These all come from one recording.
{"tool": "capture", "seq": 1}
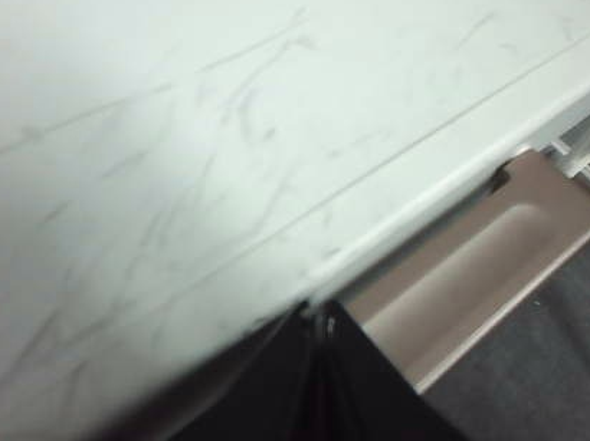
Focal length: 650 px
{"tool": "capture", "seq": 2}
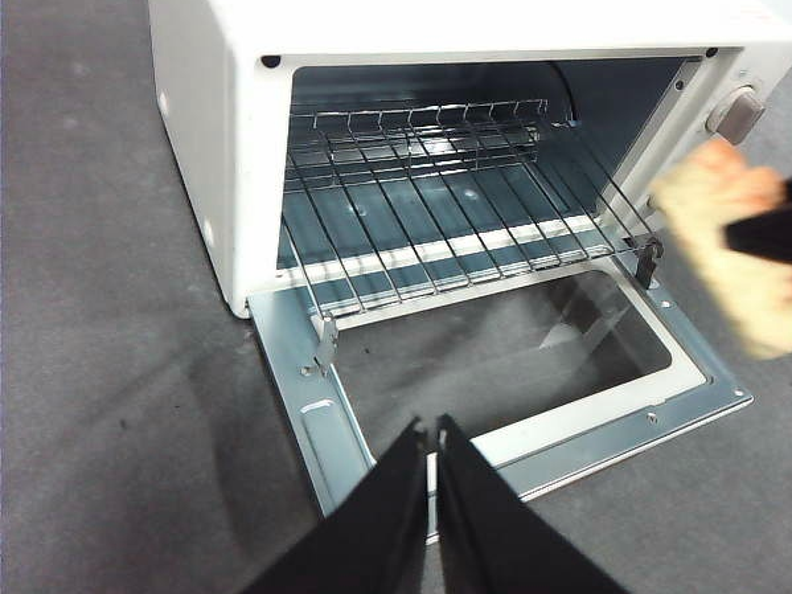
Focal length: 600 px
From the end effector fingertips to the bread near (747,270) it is 15.8cm.
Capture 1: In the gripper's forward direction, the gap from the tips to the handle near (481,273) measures 1.5cm.
